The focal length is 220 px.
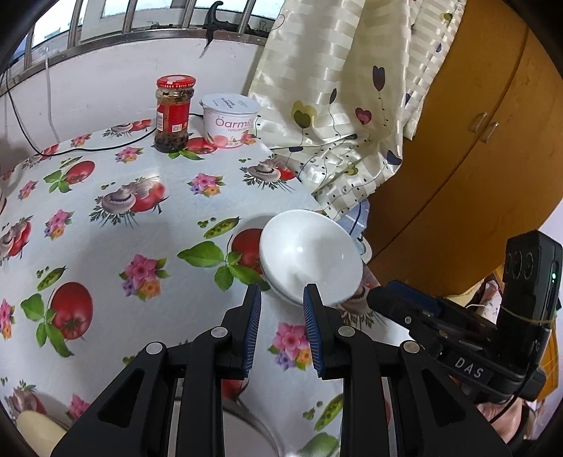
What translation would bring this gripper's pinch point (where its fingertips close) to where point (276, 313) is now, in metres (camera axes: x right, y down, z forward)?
(-0.003, 0.048, 0.093)

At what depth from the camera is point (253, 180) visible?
0.347 m

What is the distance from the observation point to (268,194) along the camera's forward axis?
1.109 feet

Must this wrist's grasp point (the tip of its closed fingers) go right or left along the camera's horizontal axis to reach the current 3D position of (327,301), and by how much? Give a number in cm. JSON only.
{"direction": "right", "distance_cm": 4.4}

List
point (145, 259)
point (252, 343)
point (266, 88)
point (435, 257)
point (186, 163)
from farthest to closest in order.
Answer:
point (435, 257)
point (266, 88)
point (186, 163)
point (145, 259)
point (252, 343)

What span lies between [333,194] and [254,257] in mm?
335

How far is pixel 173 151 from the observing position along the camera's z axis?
1.094 feet

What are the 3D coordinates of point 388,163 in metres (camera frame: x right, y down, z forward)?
(0.272, -0.183, 0.475)

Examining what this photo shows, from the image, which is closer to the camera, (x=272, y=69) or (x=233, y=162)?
(x=233, y=162)

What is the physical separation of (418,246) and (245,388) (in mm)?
914

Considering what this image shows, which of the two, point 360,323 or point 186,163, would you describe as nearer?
point 360,323

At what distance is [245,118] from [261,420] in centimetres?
43.5

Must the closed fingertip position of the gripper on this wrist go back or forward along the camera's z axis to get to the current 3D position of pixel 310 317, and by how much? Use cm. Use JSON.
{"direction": "back", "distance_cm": 3.7}

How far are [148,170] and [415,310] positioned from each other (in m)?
0.385

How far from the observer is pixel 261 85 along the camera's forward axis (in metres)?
0.434

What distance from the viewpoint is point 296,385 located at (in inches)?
7.07

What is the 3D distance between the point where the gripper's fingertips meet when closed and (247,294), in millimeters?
28

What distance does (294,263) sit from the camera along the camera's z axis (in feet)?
0.797

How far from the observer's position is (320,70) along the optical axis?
0.364m

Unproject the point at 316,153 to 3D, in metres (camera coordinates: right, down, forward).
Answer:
(0.091, -0.205, 0.508)

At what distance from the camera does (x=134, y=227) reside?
0.228m

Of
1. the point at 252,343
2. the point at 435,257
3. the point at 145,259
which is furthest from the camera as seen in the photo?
the point at 435,257

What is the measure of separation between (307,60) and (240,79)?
0.194 m

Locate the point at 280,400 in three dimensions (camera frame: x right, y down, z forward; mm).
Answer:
(1, 159, 166)

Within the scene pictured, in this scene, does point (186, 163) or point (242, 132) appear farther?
point (242, 132)

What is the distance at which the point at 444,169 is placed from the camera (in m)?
0.621

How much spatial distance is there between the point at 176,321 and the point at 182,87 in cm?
31.7
